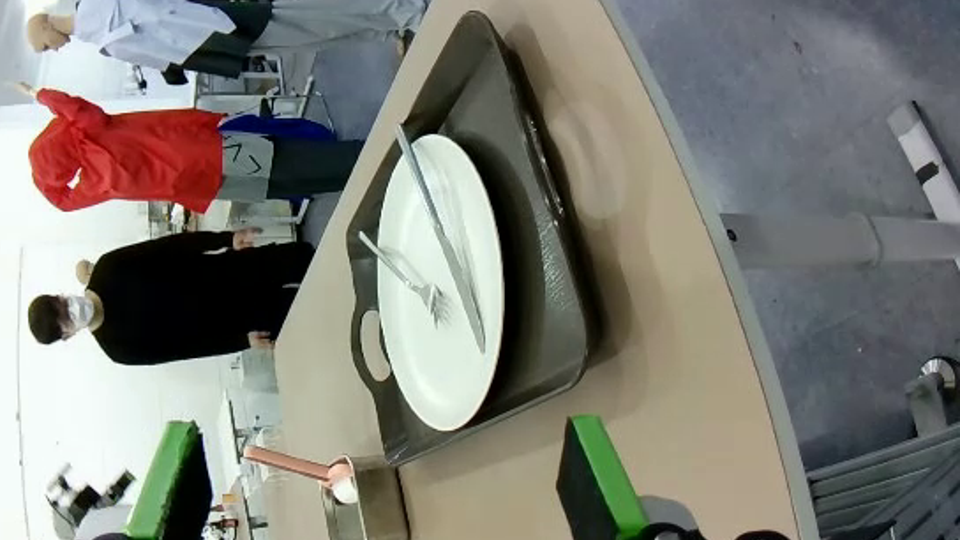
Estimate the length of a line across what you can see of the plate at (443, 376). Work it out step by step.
True size ≈ 25.2 cm
Edges: (441, 136), (441, 429)
Size in the image = 429 - 136 = 293 px
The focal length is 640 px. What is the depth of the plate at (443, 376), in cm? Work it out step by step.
Depth = focal length * true size / size in the image = 640 * 25.2 / 293 = 55.0 cm
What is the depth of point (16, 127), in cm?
406.0
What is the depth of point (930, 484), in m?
0.613
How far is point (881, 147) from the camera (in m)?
0.893
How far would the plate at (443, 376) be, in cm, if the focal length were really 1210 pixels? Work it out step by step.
Depth = focal length * true size / size in the image = 1210 * 25.2 / 293 = 104.1 cm
